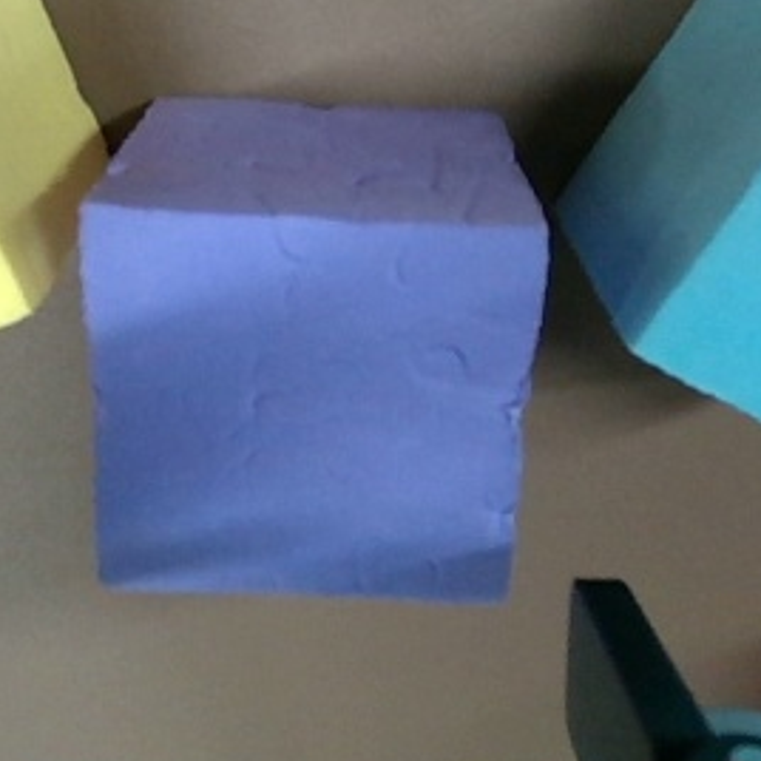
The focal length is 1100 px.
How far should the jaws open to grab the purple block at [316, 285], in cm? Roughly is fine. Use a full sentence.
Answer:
Width-wise, the purple block at [316, 285] comes in at 6 centimeters.
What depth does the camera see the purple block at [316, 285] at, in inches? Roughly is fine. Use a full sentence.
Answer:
The purple block at [316, 285] appears at a camera distance of 6 inches.
